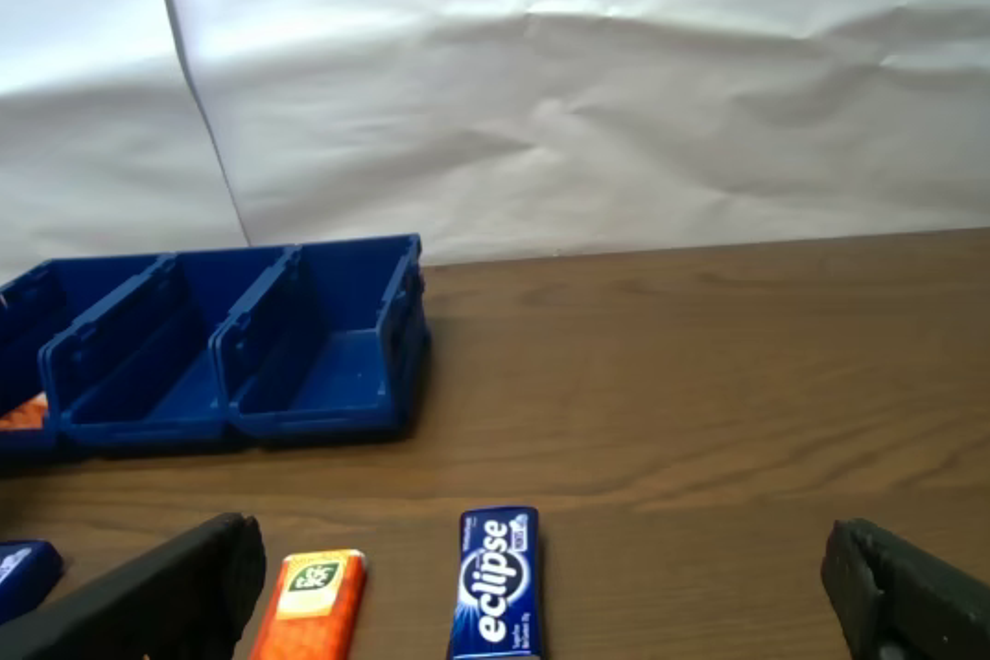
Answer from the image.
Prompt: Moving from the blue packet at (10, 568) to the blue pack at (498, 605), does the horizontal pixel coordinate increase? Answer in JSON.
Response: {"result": "yes"}

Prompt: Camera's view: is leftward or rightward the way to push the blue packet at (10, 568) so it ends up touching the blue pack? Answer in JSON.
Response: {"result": "rightward"}

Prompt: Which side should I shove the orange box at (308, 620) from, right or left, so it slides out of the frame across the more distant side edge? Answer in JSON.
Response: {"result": "left"}

